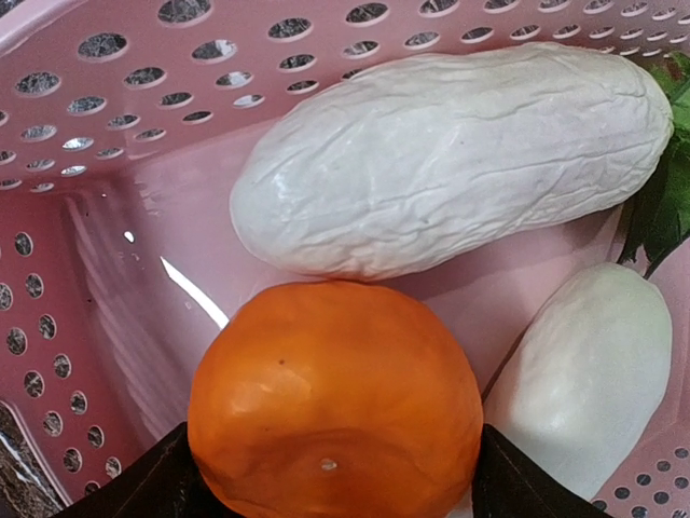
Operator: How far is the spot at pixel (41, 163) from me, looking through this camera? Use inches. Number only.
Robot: 3.0
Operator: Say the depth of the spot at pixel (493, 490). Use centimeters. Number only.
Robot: 7.6
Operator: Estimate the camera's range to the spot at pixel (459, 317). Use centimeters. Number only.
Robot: 12.1
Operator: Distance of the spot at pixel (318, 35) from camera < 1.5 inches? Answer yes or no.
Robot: No
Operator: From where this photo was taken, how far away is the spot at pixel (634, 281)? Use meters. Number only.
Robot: 0.087
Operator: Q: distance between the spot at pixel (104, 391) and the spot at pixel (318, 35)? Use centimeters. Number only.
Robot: 13.8
